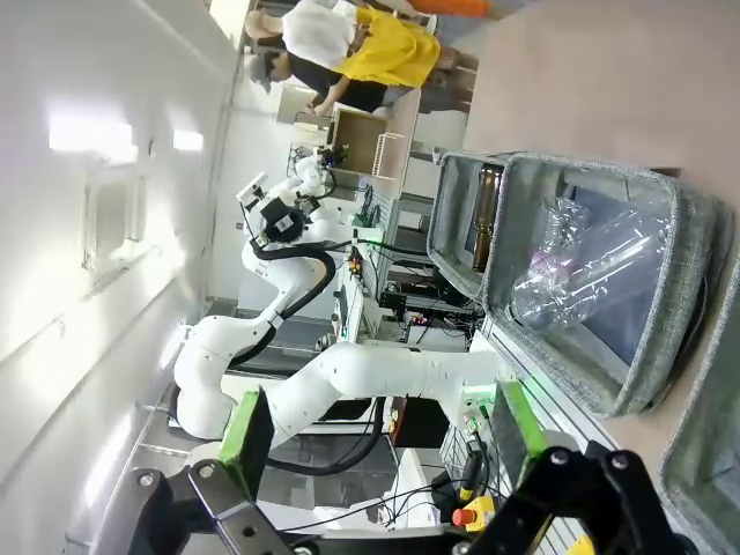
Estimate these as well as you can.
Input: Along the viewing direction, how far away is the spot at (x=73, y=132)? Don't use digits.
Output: One hundred eighty-three centimetres
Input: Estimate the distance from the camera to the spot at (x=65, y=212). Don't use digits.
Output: One hundred ninety centimetres
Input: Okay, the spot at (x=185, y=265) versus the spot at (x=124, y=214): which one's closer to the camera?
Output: The spot at (x=124, y=214)
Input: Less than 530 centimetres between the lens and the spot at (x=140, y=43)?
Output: Yes
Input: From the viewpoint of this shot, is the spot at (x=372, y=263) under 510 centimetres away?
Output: Yes
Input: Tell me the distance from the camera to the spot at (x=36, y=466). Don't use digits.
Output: One hundred sixty-four centimetres
